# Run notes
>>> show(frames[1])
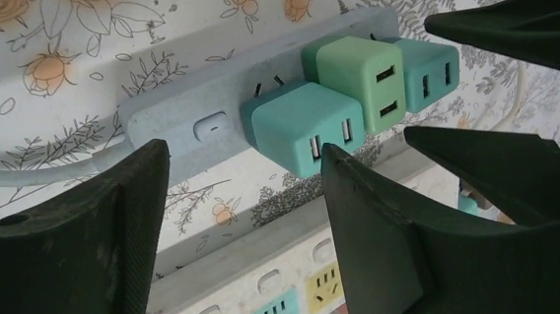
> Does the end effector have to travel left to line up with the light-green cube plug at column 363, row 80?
no
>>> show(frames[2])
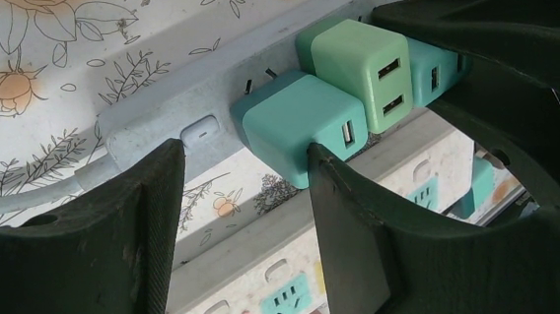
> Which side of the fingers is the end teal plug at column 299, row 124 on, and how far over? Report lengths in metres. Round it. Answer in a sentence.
Relative to the jaws, the side-to-side position of the end teal plug at column 299, row 124 is 0.02 metres right.
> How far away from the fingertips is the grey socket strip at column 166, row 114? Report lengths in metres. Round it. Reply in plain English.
Straight-line range from the fingertips to the grey socket strip at column 166, row 114: 0.04 metres.
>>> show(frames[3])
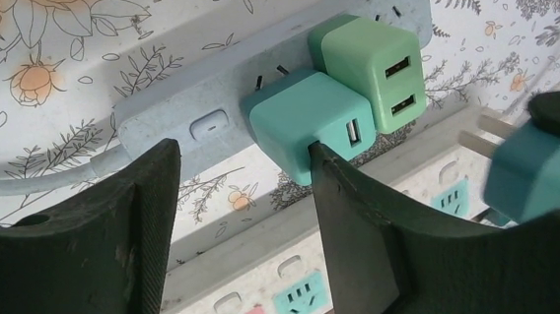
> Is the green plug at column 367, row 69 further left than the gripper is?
no
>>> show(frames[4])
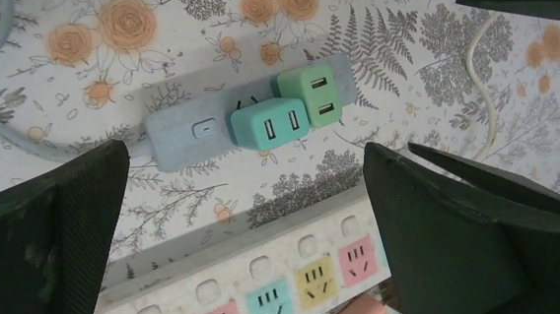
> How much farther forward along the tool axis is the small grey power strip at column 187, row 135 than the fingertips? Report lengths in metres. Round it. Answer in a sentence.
The forward distance from the fingertips along the gripper's axis to the small grey power strip at column 187, row 135 is 0.07 metres.
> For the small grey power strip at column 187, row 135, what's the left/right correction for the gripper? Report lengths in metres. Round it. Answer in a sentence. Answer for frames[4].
The left-right offset of the small grey power strip at column 187, row 135 with respect to the end effector is 0.04 metres left.
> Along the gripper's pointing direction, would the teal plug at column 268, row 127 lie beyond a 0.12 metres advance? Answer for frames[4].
no
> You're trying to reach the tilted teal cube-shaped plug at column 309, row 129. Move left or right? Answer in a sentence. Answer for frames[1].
With respect to the fingers, the tilted teal cube-shaped plug at column 309, row 129 is located on the right.
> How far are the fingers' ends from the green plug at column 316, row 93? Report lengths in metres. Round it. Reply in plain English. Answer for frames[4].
Straight-line range from the fingertips to the green plug at column 316, row 93: 0.12 metres.
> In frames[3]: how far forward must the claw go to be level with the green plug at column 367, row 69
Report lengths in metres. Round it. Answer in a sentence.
In the gripper's forward direction, the gap from the tips to the green plug at column 367, row 69 measures 0.02 metres.
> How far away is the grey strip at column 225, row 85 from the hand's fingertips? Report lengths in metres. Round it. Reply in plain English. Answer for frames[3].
Distance from the fingertips to the grey strip at column 225, row 85: 0.04 metres.
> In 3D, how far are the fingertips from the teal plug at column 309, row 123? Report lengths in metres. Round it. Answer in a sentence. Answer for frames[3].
The teal plug at column 309, row 123 sits 0.03 metres from the gripper's fingertips.
